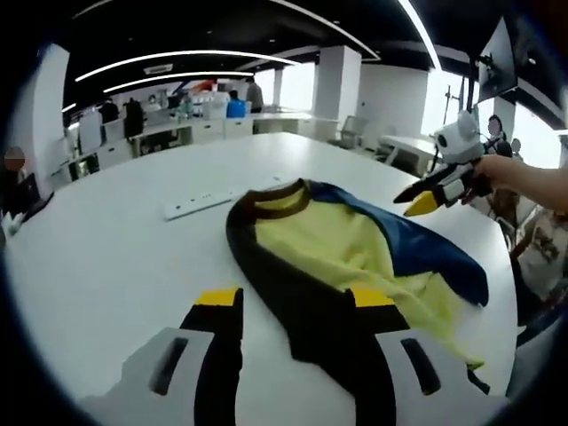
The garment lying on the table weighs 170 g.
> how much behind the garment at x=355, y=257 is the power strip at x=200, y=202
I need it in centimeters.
10.6cm, approximately.
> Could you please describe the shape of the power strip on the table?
It is long, narrow and straight.
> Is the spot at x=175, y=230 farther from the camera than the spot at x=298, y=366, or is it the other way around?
The spot at x=175, y=230, I'd say.
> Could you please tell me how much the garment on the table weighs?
The garment weighs 170 g.
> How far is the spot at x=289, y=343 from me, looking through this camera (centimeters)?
Looks like 13.5cm.
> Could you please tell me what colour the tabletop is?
White
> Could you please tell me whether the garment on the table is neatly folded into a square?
No, it isn't.
